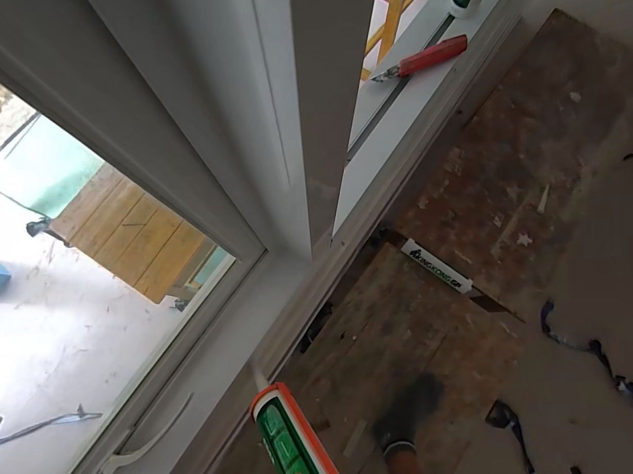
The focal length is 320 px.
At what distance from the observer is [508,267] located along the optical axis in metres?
0.932

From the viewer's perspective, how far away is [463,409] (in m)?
0.831

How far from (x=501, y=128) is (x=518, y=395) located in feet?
3.920

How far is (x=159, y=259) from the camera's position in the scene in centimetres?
97.1

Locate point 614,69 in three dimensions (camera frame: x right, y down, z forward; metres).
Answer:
(0.949, -0.532, 1.018)

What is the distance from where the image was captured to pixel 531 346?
1.436m

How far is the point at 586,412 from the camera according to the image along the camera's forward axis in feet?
4.632

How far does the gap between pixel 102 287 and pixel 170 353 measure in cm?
148.6

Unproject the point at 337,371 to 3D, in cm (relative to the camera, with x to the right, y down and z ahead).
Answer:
(5.9, 36.9, 87.9)

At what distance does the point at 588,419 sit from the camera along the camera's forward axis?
1406 mm

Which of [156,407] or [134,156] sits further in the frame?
[156,407]

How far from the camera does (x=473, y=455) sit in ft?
4.796

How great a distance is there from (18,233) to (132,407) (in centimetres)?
185.8

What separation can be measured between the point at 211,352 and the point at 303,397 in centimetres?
55.2

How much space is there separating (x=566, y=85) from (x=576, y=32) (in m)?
0.164

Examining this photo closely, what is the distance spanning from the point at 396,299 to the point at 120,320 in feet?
4.519

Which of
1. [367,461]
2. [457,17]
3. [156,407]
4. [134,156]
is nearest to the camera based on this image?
[134,156]

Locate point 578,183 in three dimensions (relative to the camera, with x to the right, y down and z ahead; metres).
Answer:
(0.798, -0.163, 0.975)

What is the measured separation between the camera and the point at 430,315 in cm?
92.4

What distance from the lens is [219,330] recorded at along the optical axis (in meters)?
0.401

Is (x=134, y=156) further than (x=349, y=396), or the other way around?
(x=349, y=396)

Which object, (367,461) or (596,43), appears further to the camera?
(596,43)

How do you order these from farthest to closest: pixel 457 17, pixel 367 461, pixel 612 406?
pixel 612 406, pixel 367 461, pixel 457 17
